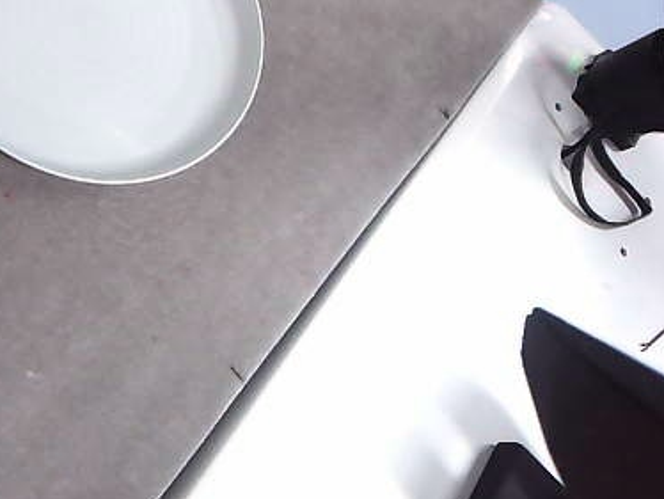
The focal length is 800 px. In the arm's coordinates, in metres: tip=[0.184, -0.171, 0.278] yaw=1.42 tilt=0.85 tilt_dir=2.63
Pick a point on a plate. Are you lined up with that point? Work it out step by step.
Plate: at (82, 15)
Going straight down, the gripper lands at: (3, 444)
Offset right in the picture ≈ 0.014 m
Offset up in the picture ≈ 0.208 m
Picture right, in the arm's axes = (cos(yaw), sin(yaw)) = (cos(1.42), sin(1.42)) = (0.150, 0.989)
Picture up, in the arm's axes = (-sin(yaw), cos(yaw)) = (-0.989, 0.150)
Move = offset right × picture right + offset up × picture up = 0.014 × (0.150, 0.989) + 0.208 × (-0.989, 0.150) = (-0.204, 0.045) m
Target = tip + move = (0.184, -0.171) + (-0.204, 0.045) = (-0.020, -0.126) m
Distance to move = √((-0.204)² + 0.045²) = 0.209 m
Lined up (within 0.02 m)? 0.209 ≥ 0.02, so no
